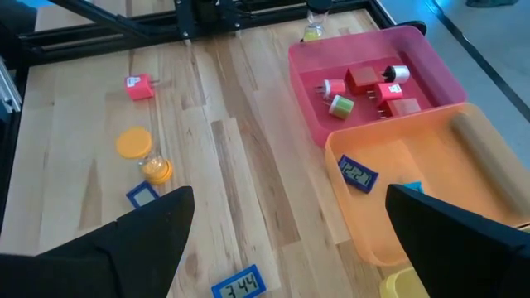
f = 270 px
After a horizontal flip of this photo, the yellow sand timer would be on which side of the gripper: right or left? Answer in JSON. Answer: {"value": "right"}
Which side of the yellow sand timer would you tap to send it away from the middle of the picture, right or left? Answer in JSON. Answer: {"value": "right"}
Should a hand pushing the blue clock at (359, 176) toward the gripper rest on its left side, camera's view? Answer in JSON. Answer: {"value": "no"}
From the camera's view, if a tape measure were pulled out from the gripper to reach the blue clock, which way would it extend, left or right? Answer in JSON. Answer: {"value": "right"}
